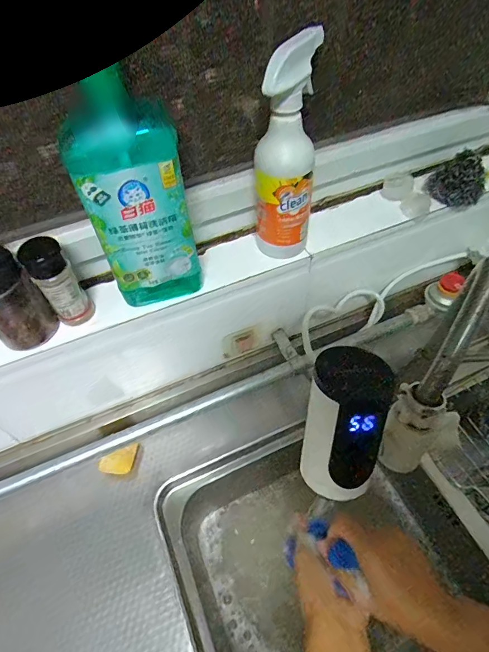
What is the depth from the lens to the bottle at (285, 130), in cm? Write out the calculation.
Opposite edges: (293, 35), (276, 258)
Actual span across the line of sight: about 24.6 cm
Apparent span = sqrt((293 - 276)^2 + (258 - 35)^2) = 224 px
Focal length: about 400 px
Distance from the camera = focal length * actual span / apparent span = 400 * 24.6 / 224 = 43.9 cm
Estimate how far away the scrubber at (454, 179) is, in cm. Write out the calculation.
Opposite edges: (422, 187), (485, 186)
Actual span across the line of sight: about 8.5 cm
Apparent span = sqrt((485 - 422)^2 + (187 - 186)^2) = 63 px
Distance from the camera = focal length * actual span / apparent span = 400 * 8.5 / 63 = 54.0 cm
